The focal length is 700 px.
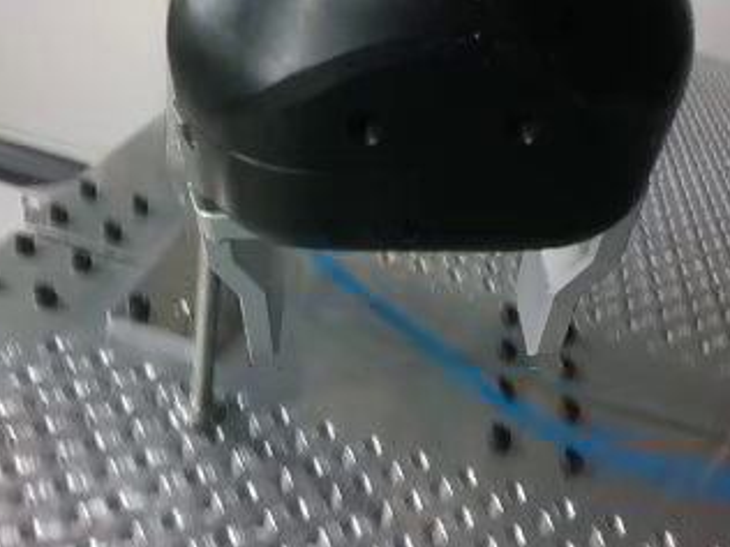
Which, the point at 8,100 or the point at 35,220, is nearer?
the point at 35,220

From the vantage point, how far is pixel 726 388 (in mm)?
364

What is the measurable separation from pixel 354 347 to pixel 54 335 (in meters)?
0.133

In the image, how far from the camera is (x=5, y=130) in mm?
1817

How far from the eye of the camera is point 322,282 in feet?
1.212

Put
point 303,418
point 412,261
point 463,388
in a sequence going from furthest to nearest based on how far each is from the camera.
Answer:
point 412,261, point 463,388, point 303,418

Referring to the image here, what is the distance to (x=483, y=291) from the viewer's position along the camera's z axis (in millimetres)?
393

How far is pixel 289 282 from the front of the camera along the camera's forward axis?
14.33 inches

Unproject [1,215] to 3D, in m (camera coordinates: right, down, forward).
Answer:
(-0.799, -0.127, 1.533)

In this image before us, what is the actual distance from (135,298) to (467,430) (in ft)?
0.525

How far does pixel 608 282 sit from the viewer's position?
0.426 m

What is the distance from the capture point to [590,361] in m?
0.360

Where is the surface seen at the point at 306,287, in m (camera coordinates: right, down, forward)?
(-0.031, 0.007, 0.363)

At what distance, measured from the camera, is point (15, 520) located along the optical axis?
22.9 centimetres

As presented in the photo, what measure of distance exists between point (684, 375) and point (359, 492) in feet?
0.649

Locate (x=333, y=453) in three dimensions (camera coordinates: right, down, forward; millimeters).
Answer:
(-12, 72, 279)

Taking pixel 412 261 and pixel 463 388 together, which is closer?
pixel 463 388

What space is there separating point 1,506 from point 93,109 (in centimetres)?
166.1

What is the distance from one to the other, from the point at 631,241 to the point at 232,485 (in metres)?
0.329

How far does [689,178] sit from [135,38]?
136.2 cm

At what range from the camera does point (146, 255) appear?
14.12 inches

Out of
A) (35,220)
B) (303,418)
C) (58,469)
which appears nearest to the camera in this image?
(58,469)

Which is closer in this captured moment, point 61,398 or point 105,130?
point 61,398
